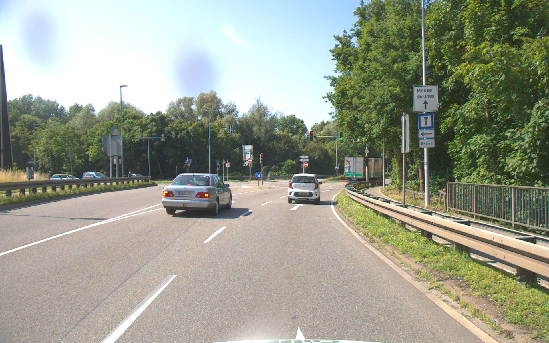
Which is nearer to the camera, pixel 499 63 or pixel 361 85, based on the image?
pixel 499 63

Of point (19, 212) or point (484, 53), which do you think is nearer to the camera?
point (484, 53)

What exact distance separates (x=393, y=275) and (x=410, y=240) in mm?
2640

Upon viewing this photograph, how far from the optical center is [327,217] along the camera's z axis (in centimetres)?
1695

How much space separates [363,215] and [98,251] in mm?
8795

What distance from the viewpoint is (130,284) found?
21.1 ft

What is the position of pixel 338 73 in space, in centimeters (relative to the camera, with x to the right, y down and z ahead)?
(438, -664, 3386)

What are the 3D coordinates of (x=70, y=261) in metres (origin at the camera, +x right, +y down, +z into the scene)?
(-3.63, 1.53, 8.03)

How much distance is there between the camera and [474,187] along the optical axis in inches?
545

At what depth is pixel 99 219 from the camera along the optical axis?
14.8 metres

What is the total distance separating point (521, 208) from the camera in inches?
434

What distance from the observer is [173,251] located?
29.9 feet

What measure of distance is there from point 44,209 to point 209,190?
7140 millimetres

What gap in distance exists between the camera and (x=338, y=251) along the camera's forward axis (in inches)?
371

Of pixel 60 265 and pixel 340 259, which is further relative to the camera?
pixel 340 259

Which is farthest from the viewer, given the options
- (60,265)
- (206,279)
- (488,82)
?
(488,82)

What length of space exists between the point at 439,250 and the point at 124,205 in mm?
15753

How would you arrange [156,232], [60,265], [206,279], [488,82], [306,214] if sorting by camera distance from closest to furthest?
[206,279] → [60,265] → [156,232] → [488,82] → [306,214]

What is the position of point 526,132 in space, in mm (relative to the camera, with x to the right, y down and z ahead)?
(6233, -870, 11635)

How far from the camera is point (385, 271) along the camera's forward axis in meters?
7.46

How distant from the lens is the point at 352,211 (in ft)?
56.0

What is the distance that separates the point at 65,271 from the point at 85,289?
1349mm

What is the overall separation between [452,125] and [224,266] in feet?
43.8
